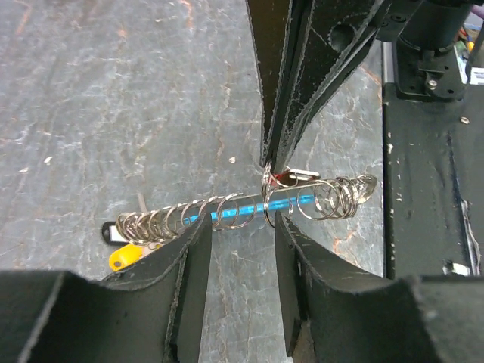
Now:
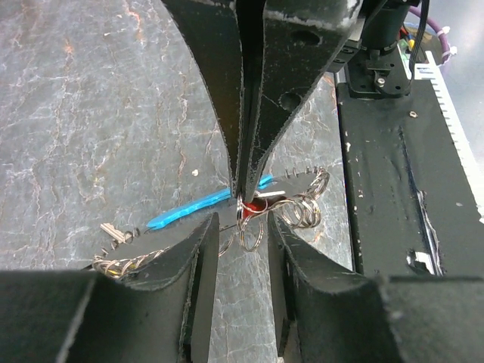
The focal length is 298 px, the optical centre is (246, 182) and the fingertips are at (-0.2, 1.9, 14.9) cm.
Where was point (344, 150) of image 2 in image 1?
[385, 151]
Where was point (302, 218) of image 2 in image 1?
[337, 208]
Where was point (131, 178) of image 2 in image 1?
[171, 159]
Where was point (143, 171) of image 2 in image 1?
[182, 153]
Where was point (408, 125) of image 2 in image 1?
[458, 132]
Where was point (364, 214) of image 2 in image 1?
[401, 218]
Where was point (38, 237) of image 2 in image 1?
[82, 206]
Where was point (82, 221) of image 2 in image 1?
[121, 195]
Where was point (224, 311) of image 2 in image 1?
[249, 297]
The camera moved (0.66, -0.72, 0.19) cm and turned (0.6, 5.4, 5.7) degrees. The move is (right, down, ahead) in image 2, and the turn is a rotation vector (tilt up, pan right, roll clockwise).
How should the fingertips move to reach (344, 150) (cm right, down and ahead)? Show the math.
Same point in image 1: (385, 151)
Lens distortion: small
Without the rotation = (385, 151) rotated by (-0.6, -5.4, -5.7) degrees = (349, 143)
Parallax in y = 143 − 150 = -7 px, too small to triangulate
Estimated depth ≈ 31.2 cm
Right of the camera = (x − centre x) × depth ÷ focal length = (344 − 246) × 31.2 ÷ 298 = 10.3 cm
Down from the camera = (y − centre y) × depth ÷ focal length = (150 − 182) × 31.2 ÷ 298 = -3.4 cm
Offset = (right, down, depth) − fingertips = (10.3, -3.4, 31.2) − (-0.2, 1.9, 14.9) = (10.5, -5.3, 16.3) cm
Is that point where the fingertips would close? no
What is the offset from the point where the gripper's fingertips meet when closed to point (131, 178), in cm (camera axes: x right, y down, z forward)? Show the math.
Same point in image 1: (171, 159)
Lens distortion: small
Without the rotation = (171, 159) rotated by (-0.6, -5.4, -5.7) degrees = (139, 171)
Parallax in x = 139 − 131 = 8 px, too small to triangulate
Estimated depth ≈ 30.0 cm
Right of the camera = (x − centre x) × depth ÷ focal length = (131 − 246) × 30.0 ÷ 298 = -11.6 cm
Down from the camera = (y − centre y) × depth ÷ focal length = (178 − 182) × 30.0 ÷ 298 = -0.4 cm
Offset = (right, down, depth) − fingertips = (-11.6, -0.4, 30.0) − (-0.2, 1.9, 14.9) = (-11.4, -2.3, 15.1) cm
Is that point where the fingertips would close? no
